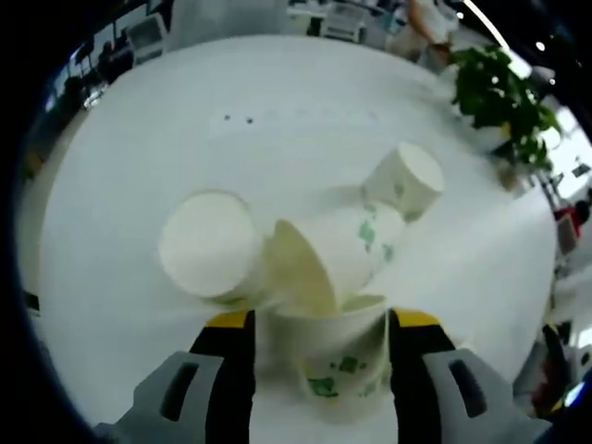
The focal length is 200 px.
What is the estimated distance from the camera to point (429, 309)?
17.5 cm

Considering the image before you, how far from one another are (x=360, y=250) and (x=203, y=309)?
0.13m

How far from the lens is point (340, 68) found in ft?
1.20

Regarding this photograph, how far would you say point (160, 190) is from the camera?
0.16 meters

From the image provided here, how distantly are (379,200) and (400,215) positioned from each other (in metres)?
0.02

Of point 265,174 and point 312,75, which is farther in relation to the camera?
point 312,75

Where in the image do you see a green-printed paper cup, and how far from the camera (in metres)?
(338, 365), 0.079 metres

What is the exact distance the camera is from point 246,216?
0.09 metres

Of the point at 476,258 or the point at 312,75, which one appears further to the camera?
the point at 312,75

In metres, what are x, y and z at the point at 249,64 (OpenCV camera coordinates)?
(-0.150, -0.362, 0.305)

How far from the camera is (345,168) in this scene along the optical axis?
0.22 meters

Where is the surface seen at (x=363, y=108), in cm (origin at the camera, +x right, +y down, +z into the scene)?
(8.2, -20.7, 29.2)

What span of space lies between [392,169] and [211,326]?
0.16 m

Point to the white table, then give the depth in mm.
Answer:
[278, 111], 243 mm

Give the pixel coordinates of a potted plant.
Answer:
(499, 92)

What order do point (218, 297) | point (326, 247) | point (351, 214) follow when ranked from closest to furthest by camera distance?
1. point (218, 297)
2. point (326, 247)
3. point (351, 214)

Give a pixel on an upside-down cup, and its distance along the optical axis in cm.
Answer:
(205,244), 7.7 cm

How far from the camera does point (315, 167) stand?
0.21 metres

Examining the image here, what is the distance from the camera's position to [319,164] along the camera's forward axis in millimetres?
216

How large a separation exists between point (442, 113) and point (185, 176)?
0.61 meters

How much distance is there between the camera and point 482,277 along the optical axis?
8.27 inches
